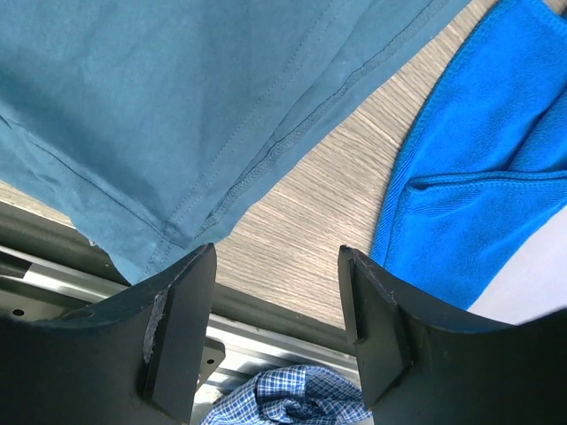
Compute the distance along the gripper's forward axis from the finger tips to the bright blue terry cloth at pixel (478,150). Give it in inches. Tell me briefly. Answer: 4.0 inches ahead.
Should the TCP slide left or right to align with the bright blue terry cloth at pixel (478,150)? Tell me briefly. Answer: The bright blue terry cloth at pixel (478,150)? right.
